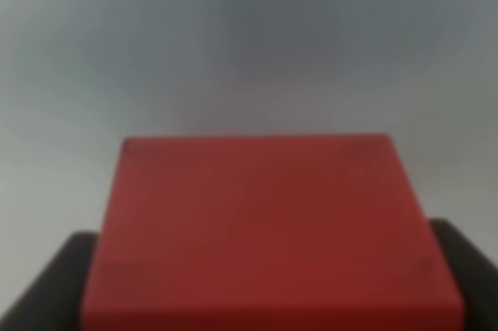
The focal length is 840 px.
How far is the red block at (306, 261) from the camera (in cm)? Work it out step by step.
Actual size ≈ 4.6 cm
Edge pixels: (95, 261), (443, 261)
Apparent size = 443 − 95 = 348 px
Distance = focal length × actual size ÷ apparent size = 840 × 4.6 ÷ 348 = 11.1 cm
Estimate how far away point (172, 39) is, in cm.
16.0
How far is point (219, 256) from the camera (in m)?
0.11
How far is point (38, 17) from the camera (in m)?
0.16
